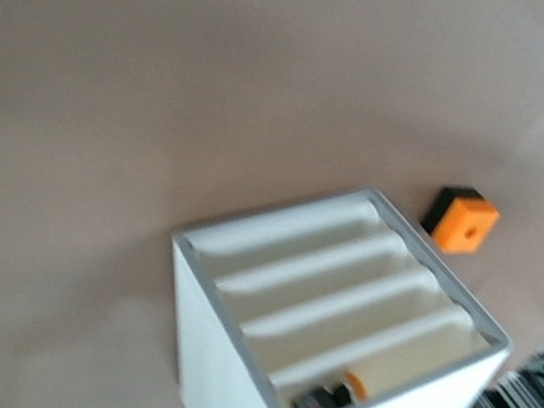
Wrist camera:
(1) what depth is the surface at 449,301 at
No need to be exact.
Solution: 67 centimetres
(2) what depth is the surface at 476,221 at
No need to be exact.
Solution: 85 centimetres
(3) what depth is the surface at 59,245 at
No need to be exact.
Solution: 64 centimetres
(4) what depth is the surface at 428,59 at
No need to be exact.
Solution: 70 centimetres
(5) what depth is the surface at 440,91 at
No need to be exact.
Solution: 74 centimetres
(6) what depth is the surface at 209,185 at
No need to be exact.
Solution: 68 centimetres
